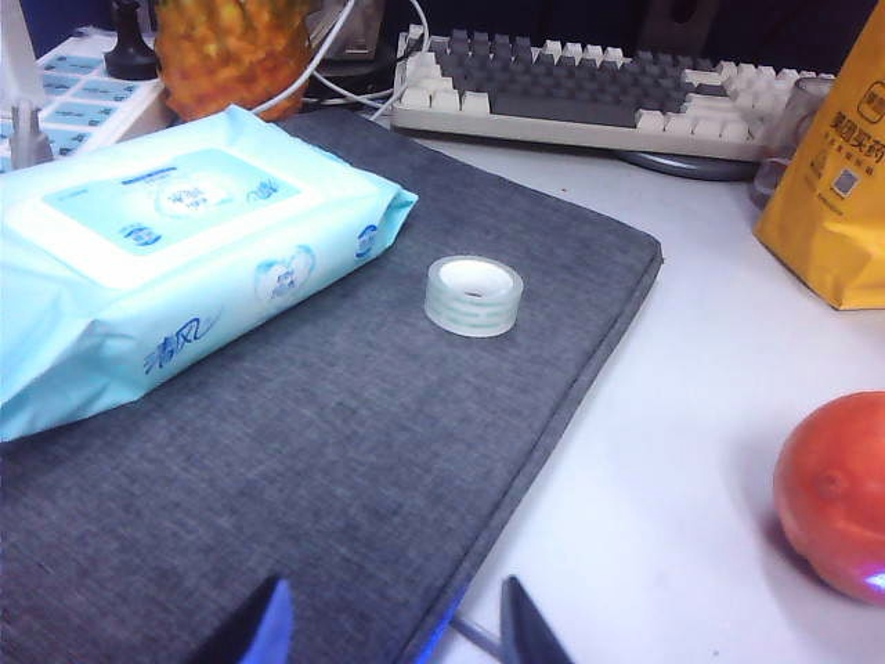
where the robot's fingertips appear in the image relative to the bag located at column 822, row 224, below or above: Below
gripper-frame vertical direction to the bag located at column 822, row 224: Down
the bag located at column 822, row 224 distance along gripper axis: 315 mm
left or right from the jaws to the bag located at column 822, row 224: Right
